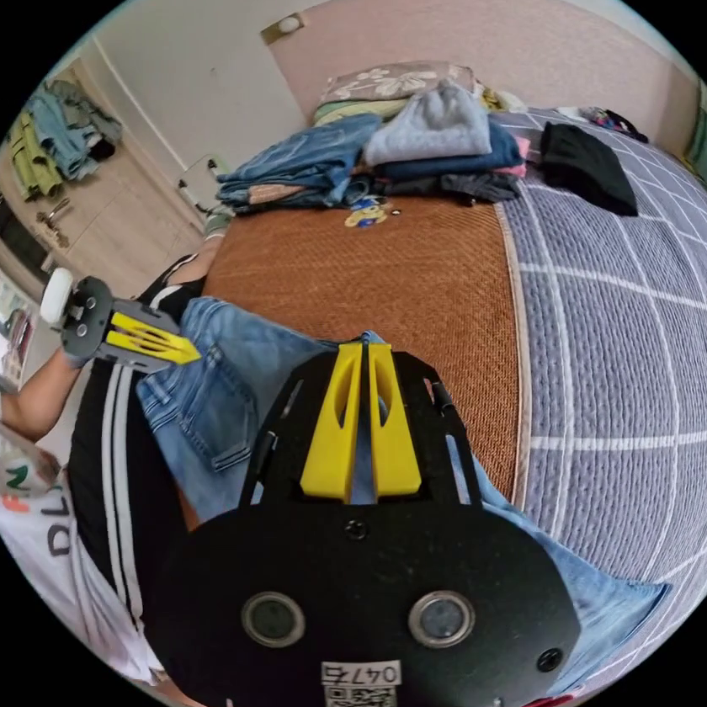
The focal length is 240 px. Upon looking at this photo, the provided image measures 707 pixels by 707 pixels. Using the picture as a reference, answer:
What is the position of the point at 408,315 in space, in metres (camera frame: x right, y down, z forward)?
(0.073, -0.051, 0.308)

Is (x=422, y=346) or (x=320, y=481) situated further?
(x=422, y=346)

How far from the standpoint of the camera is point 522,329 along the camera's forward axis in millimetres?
242

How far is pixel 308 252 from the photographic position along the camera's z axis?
432 mm

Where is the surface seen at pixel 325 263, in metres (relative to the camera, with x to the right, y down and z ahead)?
(-0.052, -0.159, 0.403)

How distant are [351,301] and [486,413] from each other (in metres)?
0.240

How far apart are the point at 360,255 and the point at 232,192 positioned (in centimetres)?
48.7

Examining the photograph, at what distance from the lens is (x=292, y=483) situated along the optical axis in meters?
0.062

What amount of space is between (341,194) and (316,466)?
1.701ft

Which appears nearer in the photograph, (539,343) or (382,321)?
(539,343)

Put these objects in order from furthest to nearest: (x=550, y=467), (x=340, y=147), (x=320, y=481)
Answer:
(x=340, y=147)
(x=550, y=467)
(x=320, y=481)

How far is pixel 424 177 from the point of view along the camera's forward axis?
0.363 metres

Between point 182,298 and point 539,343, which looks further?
point 182,298

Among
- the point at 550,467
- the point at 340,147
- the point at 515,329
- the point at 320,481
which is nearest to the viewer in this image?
the point at 320,481

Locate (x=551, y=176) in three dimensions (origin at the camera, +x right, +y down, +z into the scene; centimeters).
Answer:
(40.0, -36.9, 29.0)

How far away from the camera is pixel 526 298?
0.825 feet

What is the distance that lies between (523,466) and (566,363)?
13.2cm

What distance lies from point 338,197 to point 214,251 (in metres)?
0.483

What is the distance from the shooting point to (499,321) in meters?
0.257

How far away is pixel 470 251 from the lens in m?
0.306

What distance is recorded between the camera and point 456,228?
0.331m

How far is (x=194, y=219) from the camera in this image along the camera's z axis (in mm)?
1566

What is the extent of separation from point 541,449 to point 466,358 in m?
0.137
